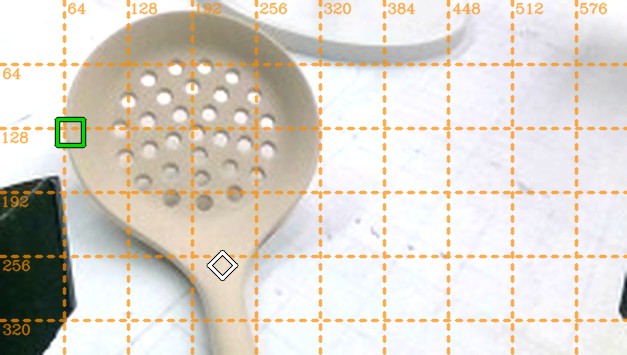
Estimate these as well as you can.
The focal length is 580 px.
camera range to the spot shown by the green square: 8.5 inches
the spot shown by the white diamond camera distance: 8.5 inches
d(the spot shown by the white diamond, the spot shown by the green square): 3.0 inches
